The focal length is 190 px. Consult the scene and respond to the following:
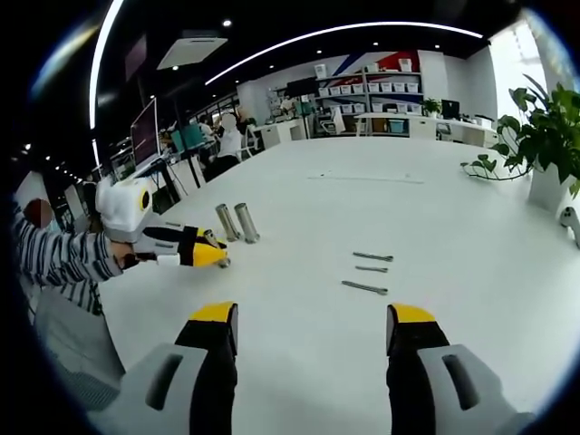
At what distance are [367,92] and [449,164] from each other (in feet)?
16.156

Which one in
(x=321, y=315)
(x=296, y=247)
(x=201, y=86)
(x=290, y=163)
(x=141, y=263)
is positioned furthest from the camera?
(x=201, y=86)

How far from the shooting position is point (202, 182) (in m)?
2.070

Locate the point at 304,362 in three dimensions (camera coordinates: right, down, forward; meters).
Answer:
(0.003, 0.125, 0.136)

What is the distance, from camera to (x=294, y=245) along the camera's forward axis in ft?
0.922

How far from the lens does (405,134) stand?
3.695m

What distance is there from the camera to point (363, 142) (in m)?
0.790

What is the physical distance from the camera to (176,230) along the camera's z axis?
22.8cm

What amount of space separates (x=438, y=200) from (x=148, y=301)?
0.547 m

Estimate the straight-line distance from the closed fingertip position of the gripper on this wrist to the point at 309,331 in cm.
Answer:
5.9

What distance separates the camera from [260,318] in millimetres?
184

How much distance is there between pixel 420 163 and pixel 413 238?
372 mm

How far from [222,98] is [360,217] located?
7190 millimetres

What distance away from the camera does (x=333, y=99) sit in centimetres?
466.6

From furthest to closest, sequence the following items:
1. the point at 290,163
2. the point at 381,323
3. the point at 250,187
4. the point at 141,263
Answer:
the point at 290,163 > the point at 250,187 > the point at 141,263 > the point at 381,323

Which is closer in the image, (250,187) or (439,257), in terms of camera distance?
(439,257)

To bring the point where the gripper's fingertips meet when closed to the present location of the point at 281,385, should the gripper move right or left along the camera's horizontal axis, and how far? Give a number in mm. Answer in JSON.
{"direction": "left", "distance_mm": 21}

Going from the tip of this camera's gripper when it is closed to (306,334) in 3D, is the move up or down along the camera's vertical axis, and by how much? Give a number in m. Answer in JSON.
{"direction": "down", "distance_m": 0.046}

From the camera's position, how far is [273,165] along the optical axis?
690 millimetres

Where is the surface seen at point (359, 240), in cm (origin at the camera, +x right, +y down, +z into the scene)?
(8.1, 2.7, 26.1)

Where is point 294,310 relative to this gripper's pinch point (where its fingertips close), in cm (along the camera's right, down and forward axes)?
(-1.2, 3.2, 6.2)

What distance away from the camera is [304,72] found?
4626 mm

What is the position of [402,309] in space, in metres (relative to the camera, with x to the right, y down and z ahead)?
(0.053, 0.046, 0.083)

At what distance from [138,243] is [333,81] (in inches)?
238.95

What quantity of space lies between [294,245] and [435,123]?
9.071 ft

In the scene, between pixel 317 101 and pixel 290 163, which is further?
pixel 317 101

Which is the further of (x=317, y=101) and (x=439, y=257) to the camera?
(x=317, y=101)
